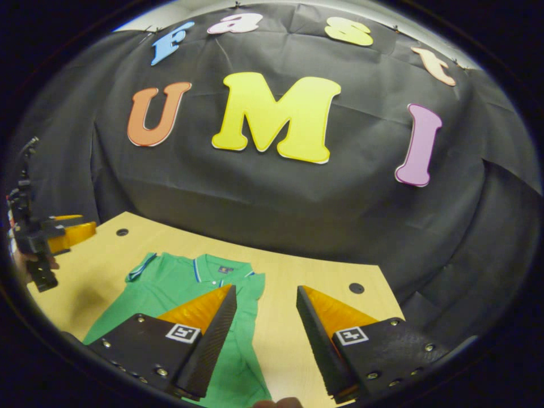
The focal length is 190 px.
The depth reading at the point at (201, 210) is 589mm.
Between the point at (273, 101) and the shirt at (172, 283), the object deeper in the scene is the point at (273, 101).
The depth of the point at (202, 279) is 405mm.
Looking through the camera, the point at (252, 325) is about 304mm away.
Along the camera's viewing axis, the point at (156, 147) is 526mm out.
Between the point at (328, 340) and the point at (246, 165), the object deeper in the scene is the point at (246, 165).
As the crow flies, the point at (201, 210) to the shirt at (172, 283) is 302mm.
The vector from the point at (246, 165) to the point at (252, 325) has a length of 473mm.
